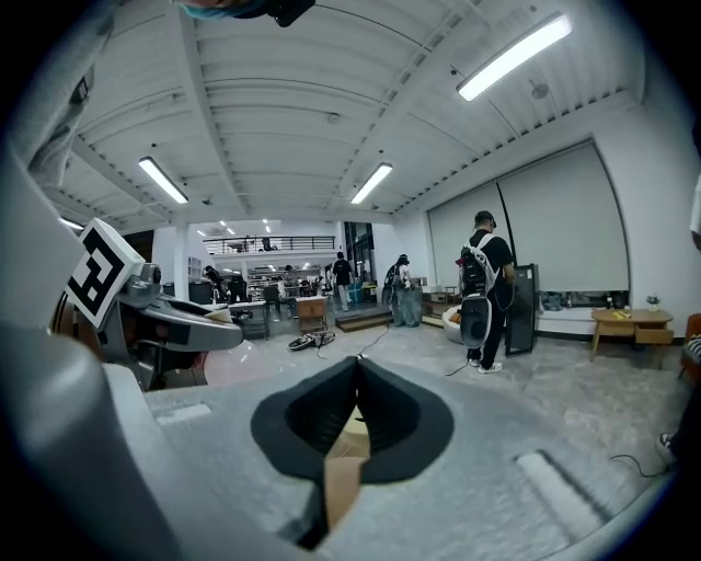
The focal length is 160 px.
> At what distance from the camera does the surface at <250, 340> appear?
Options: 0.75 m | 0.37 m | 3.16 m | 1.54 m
3.16 m
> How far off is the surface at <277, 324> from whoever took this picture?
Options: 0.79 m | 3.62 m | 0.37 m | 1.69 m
3.62 m
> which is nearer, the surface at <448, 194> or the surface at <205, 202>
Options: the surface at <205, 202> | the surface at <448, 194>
the surface at <205, 202>
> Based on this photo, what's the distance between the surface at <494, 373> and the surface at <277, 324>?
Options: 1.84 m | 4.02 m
4.02 m
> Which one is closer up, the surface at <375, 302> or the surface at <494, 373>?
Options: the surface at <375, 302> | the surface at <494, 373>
the surface at <494, 373>
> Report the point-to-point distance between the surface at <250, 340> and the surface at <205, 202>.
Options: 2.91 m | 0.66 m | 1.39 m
2.91 m
